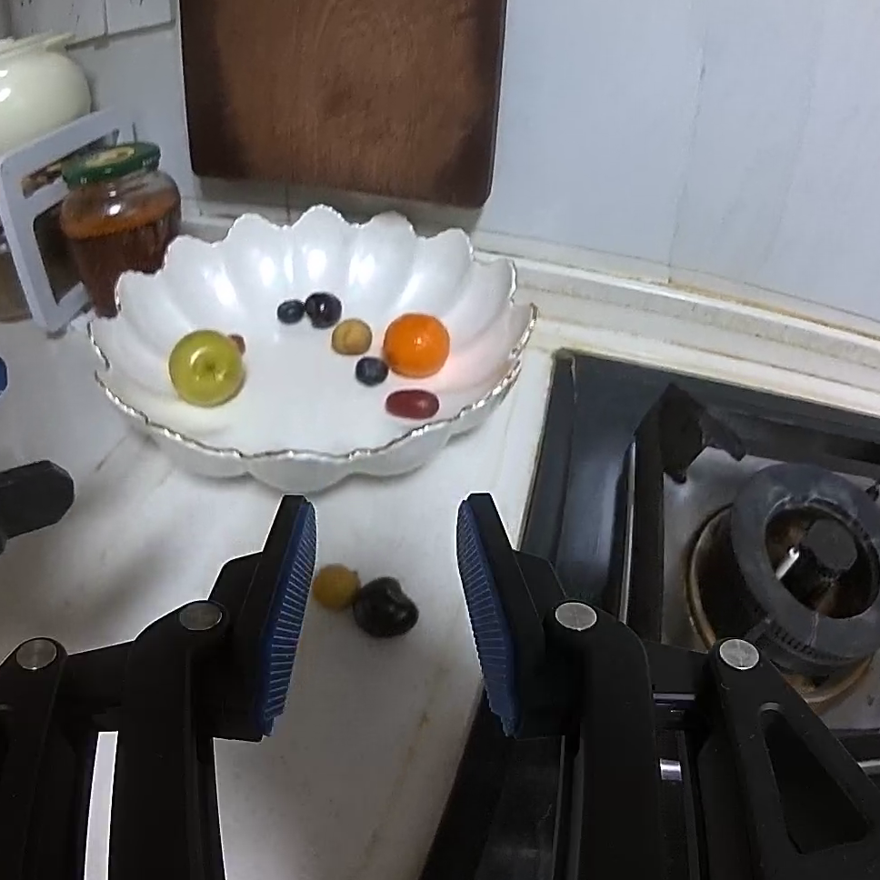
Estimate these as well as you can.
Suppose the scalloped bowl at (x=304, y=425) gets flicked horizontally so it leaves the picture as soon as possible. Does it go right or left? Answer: Left.
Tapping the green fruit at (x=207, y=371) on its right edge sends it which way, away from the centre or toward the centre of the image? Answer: Away from the centre.
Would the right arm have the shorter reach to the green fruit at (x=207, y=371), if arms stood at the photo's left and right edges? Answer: No.
